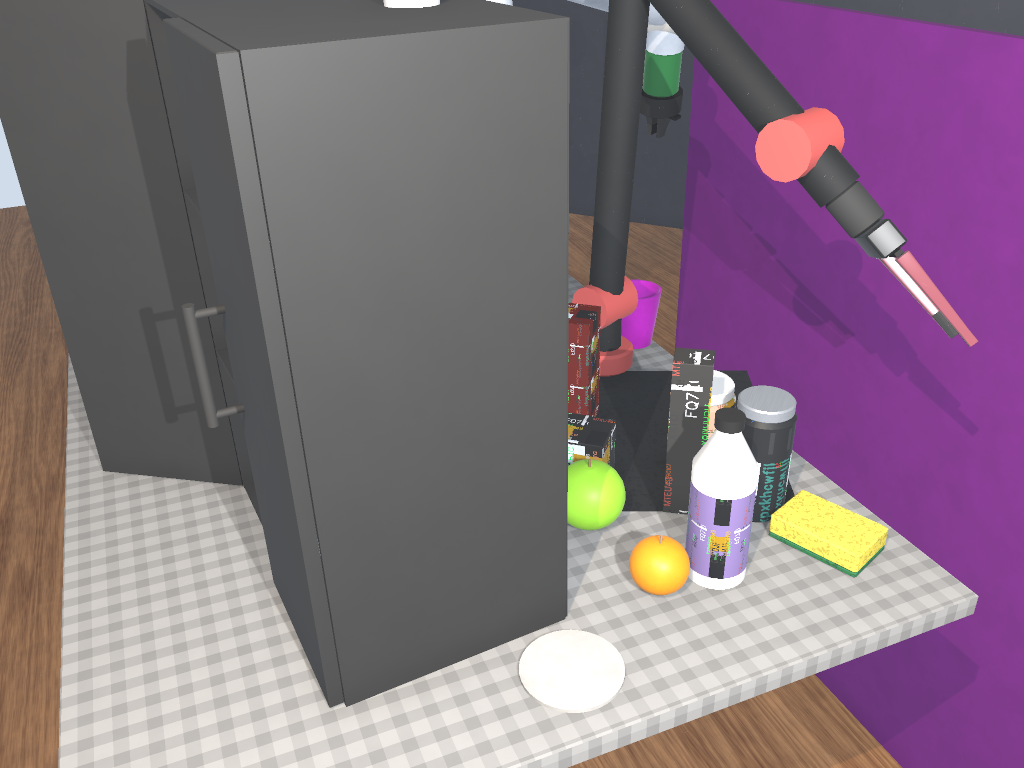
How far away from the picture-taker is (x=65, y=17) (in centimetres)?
91.8

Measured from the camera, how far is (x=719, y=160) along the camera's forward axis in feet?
5.992

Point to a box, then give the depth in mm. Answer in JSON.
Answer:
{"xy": [687, 422], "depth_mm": 1036}

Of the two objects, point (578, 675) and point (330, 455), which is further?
point (578, 675)

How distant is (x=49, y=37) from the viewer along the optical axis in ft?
3.057

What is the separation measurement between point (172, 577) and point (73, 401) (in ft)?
1.623

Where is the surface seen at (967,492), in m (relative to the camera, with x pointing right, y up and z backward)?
(0.699, -0.166, -1.405)

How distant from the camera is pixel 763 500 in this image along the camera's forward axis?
3.470ft

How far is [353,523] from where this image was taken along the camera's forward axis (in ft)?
2.527

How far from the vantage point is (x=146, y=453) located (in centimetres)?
117.9

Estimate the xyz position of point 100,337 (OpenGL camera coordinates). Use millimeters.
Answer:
(-496, 56, -1104)

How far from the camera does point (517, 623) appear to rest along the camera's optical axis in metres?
0.918

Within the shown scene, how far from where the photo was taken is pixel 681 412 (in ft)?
3.384

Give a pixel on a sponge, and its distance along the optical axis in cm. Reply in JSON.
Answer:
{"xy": [828, 532], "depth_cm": 101.3}

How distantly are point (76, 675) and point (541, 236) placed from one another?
24.72 inches

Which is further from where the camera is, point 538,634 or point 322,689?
point 538,634

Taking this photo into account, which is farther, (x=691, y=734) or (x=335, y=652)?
(x=691, y=734)

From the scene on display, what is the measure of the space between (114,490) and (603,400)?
674 mm

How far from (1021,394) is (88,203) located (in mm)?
1227
